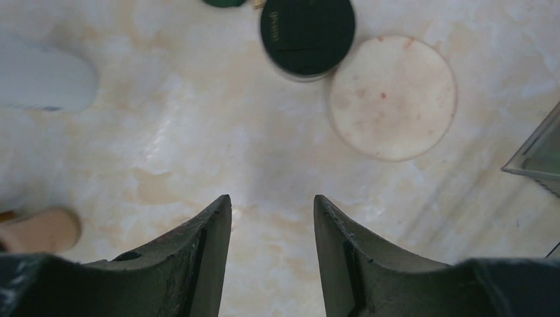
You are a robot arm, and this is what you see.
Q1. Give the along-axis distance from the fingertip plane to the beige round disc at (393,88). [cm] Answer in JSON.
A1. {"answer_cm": 8.5}

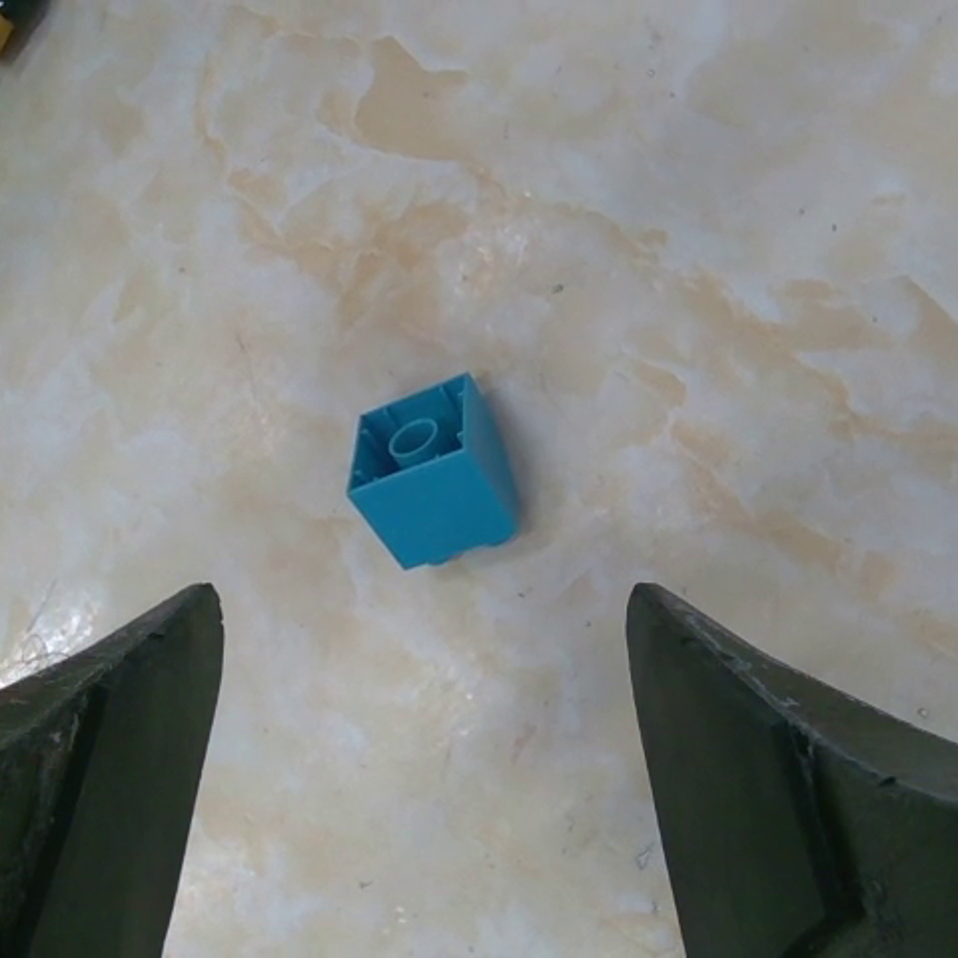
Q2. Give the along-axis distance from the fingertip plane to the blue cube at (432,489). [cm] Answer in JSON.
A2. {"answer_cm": 4.7}

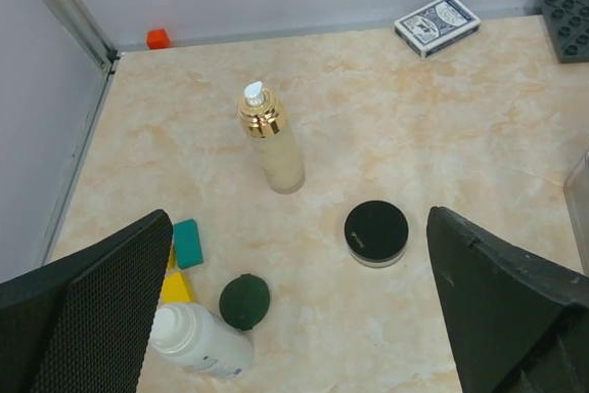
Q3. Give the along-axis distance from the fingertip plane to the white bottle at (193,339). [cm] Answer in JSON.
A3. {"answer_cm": 1.7}

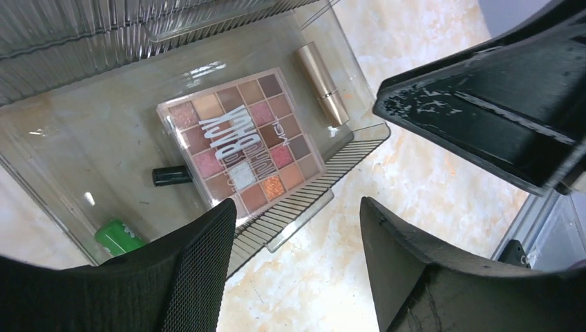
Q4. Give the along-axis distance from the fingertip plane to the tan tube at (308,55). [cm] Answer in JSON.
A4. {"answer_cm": 16.5}

